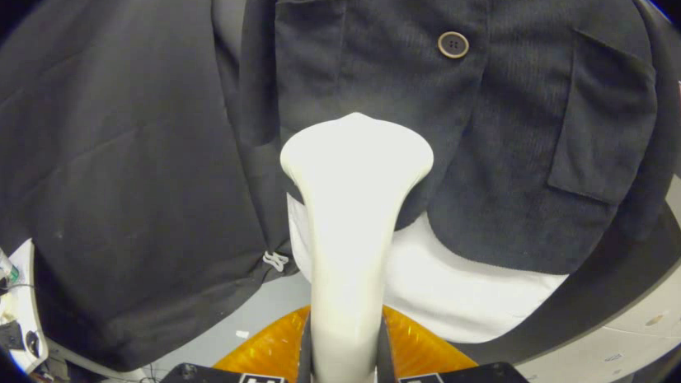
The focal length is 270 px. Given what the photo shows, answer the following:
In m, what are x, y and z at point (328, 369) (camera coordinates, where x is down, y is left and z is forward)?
(0.090, 0.006, 0.091)

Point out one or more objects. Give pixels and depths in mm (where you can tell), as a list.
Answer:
- dark corduroy jacket (514, 91): 145 mm
- white mannequin torso (465, 289): 233 mm
- cream garment steamer (349, 231): 129 mm
- pale floor panel (638, 347)

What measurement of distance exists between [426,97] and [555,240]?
178 mm

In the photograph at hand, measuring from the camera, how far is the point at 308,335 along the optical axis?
0.345 ft

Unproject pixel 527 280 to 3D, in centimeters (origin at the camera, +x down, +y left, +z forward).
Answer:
(10.2, -19.0, 20.5)

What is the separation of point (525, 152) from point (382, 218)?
13.0 centimetres

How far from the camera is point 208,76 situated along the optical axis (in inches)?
27.10

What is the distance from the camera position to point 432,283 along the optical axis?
0.801ft

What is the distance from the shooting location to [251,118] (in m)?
0.30

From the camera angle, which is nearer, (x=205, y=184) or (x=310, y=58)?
(x=310, y=58)

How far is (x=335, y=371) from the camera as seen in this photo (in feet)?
0.30

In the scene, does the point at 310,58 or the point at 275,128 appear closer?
the point at 310,58

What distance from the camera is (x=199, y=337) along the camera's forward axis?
909 millimetres

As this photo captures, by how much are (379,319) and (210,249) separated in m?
1.09

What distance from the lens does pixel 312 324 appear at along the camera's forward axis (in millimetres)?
110

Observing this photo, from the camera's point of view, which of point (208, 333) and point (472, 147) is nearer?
point (472, 147)

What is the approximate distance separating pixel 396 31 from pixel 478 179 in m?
0.14

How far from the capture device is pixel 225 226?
1.03m
